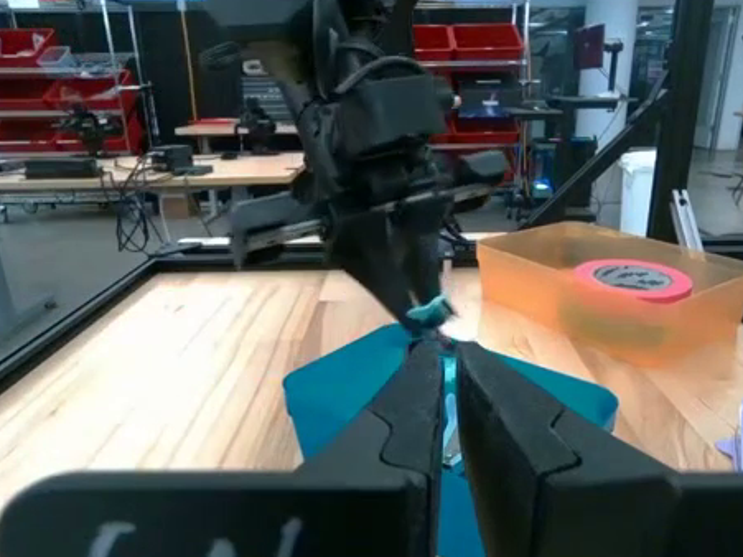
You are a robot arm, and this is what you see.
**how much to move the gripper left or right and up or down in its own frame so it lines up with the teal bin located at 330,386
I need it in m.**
Move 0.062 m to the left and 0.144 m down.

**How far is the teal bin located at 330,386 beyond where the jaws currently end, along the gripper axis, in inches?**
9.0 in.

